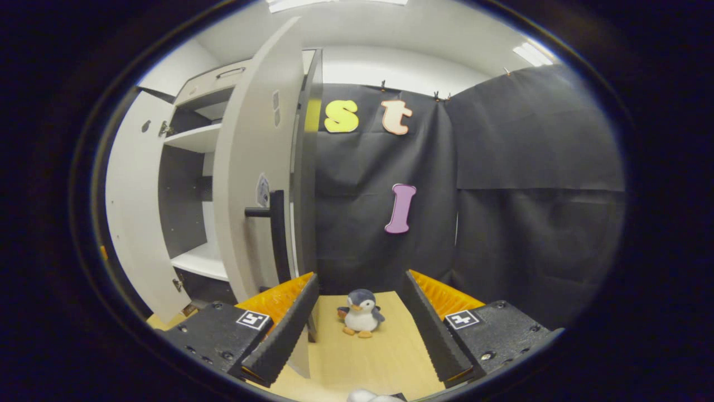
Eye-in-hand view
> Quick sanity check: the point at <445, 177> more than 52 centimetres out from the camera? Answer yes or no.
Yes.
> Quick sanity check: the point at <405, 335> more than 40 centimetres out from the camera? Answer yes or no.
Yes.
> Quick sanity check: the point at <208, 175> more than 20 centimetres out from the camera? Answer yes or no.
Yes.
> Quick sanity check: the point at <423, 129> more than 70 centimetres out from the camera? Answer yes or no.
Yes.
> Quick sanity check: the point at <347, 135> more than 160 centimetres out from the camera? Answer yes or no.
No.
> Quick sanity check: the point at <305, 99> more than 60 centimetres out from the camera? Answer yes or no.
No.
